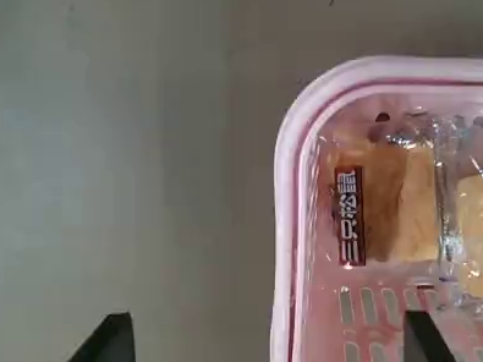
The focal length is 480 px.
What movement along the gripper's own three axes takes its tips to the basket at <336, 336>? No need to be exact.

0.04 m right; 0.10 m down; 0.18 m forward

